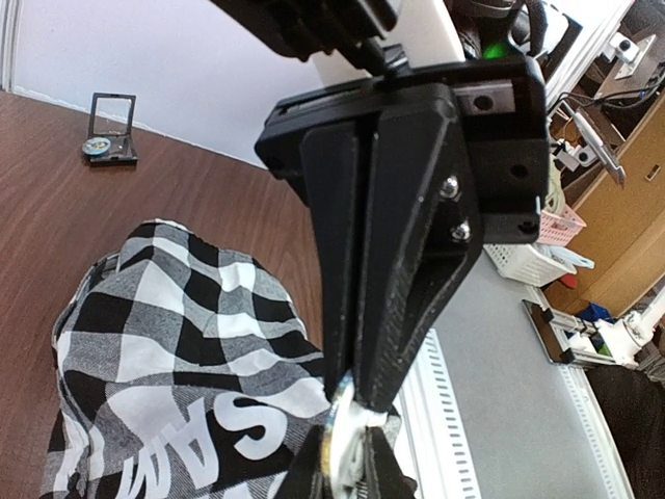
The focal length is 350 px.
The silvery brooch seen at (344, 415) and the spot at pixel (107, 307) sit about 21.6 centimetres from each other.
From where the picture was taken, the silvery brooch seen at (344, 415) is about 7.9 centimetres away.
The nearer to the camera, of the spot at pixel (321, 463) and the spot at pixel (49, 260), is the spot at pixel (321, 463).
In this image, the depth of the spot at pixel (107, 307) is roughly 21.3 centimetres.
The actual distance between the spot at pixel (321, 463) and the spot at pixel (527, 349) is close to 61.4 centimetres.
